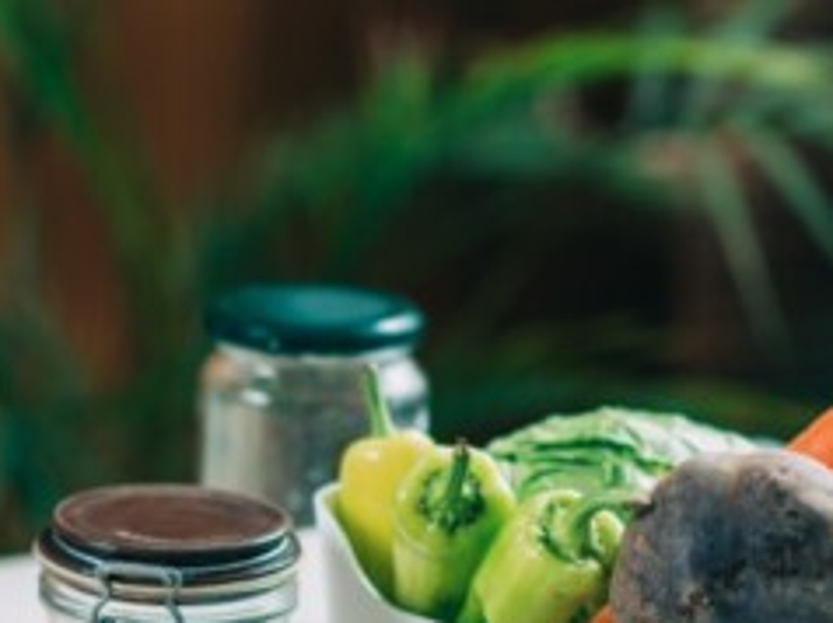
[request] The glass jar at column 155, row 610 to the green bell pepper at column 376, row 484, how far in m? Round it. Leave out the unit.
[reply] 0.1
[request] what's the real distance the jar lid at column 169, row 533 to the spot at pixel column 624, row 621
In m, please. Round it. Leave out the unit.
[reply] 0.2
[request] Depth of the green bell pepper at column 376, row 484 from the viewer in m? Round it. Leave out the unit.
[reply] 1.6
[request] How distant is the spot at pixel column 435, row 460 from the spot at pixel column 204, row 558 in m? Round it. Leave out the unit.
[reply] 0.1
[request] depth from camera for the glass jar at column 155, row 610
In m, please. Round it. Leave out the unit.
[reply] 1.6
